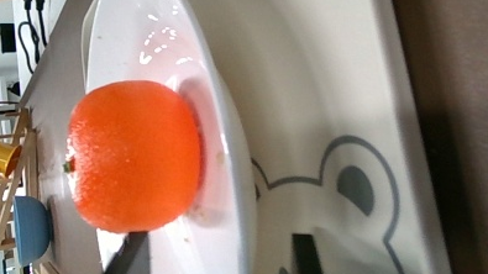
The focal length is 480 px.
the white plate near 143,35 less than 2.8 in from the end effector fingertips nope
